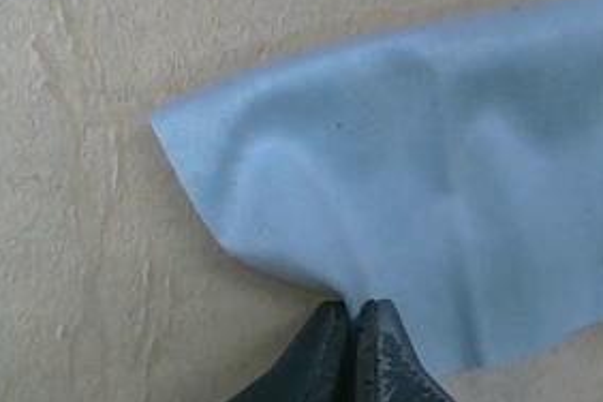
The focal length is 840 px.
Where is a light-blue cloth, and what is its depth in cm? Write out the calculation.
Position in the image: (550, 169)
Endpoints: (490, 14), (556, 344)
Span in the image = sqrt((556 - 490)^2 + (344 - 14)^2) = 337 px
Physical span ≈ 6.7 cm
Distance = focal length * physical span / span in the image = 840 * 6.7 / 337 = 16.7 cm
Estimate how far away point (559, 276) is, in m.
0.168
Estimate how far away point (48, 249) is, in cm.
14.1
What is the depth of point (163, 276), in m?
0.147
